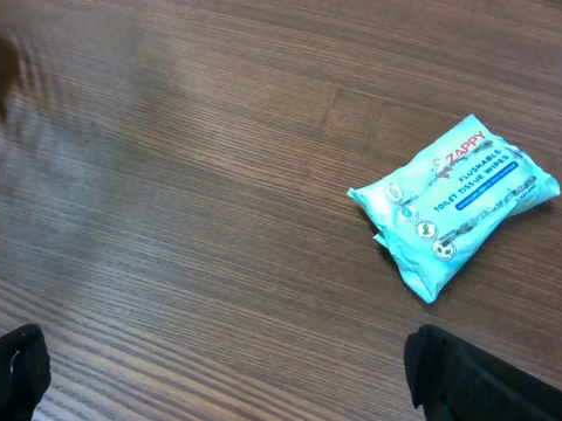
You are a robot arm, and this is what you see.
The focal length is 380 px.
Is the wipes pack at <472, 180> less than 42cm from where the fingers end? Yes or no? Yes.
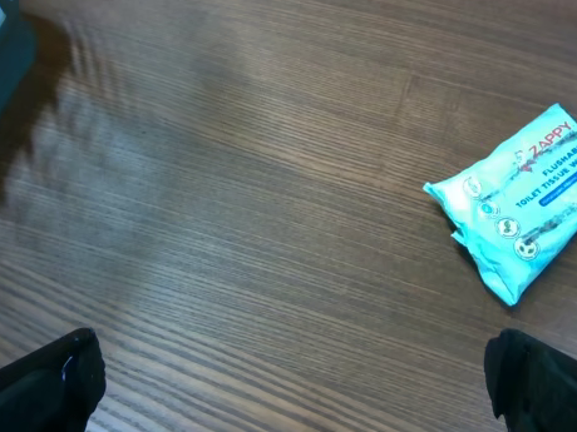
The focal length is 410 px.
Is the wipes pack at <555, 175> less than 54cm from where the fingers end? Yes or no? Yes.
